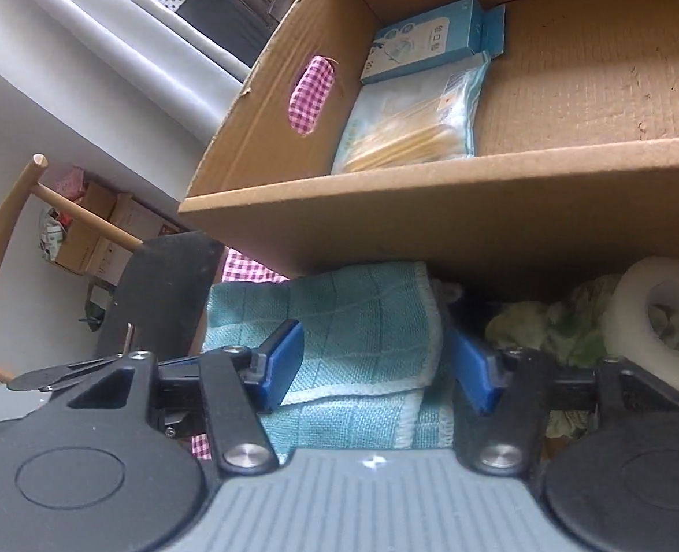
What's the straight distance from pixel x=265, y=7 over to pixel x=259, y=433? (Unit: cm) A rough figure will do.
223 cm
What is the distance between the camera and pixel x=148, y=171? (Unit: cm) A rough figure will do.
119 cm
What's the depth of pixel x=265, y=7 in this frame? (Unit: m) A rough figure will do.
1.82 m
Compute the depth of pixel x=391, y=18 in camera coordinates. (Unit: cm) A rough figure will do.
38 cm
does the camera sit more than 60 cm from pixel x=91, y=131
yes
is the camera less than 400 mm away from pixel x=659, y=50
yes
